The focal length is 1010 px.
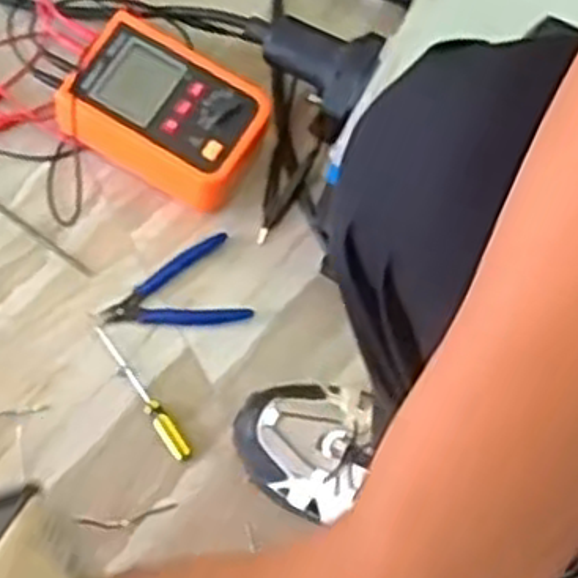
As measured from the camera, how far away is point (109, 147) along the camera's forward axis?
2.845ft

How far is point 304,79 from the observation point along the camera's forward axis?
88.5 cm

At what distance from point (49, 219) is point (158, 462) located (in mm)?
236

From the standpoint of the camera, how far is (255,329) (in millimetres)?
848

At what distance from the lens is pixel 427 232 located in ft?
1.203

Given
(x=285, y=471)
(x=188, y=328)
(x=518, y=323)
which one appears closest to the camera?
(x=518, y=323)

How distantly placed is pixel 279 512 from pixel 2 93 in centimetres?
44.6

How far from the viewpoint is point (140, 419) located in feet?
2.668

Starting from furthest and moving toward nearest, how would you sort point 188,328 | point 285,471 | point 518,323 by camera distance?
point 188,328 → point 285,471 → point 518,323

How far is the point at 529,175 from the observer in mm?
283

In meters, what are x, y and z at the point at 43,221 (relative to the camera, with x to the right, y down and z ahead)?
(-0.215, -0.059, 0.872)

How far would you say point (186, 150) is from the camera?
2.758 ft

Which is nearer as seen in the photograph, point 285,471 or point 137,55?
point 285,471

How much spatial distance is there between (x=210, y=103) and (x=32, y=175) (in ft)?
0.563

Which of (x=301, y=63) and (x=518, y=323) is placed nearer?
(x=518, y=323)

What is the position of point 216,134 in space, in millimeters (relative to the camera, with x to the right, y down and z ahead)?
(-61, -128, 848)

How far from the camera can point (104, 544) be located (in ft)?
2.497

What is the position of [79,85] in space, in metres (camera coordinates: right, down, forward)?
(-0.176, -0.171, 0.850)

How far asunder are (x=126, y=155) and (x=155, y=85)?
6.3cm

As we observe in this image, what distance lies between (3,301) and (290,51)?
0.325m

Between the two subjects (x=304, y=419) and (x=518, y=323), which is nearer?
(x=518, y=323)

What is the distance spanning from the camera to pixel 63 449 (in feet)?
2.612

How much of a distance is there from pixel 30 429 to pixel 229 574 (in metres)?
0.568
